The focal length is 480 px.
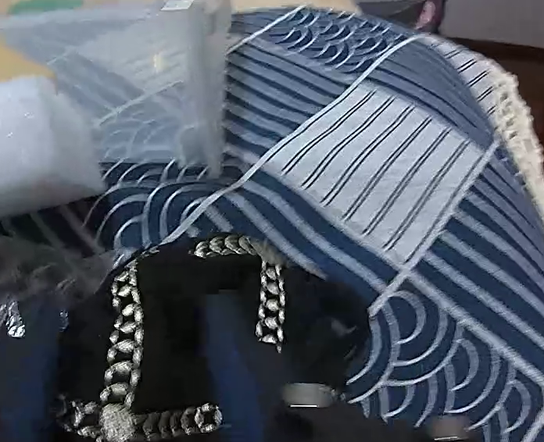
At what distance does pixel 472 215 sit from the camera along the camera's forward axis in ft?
0.595

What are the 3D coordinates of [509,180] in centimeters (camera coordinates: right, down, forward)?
(10.9, -1.6, 20.0)

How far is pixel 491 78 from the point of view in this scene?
0.945 feet

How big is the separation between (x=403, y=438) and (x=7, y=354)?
7.7cm

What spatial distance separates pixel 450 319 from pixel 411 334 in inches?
0.63

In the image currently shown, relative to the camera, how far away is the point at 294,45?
0.260 meters

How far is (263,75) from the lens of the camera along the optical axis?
0.794 ft

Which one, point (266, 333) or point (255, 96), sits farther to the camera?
point (255, 96)

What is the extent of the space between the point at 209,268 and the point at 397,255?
0.079 meters

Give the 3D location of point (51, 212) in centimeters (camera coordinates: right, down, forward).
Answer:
(-8.8, -0.3, 18.0)

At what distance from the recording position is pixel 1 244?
0.486ft

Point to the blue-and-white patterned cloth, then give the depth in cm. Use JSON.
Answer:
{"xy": [418, 217], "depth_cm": 18.3}

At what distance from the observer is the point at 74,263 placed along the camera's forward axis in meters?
0.163

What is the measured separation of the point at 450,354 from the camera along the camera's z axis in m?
0.154

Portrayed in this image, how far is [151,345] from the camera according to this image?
0.351 ft

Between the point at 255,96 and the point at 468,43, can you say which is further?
the point at 468,43

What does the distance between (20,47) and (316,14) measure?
194mm

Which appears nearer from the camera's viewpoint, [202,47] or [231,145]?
[202,47]
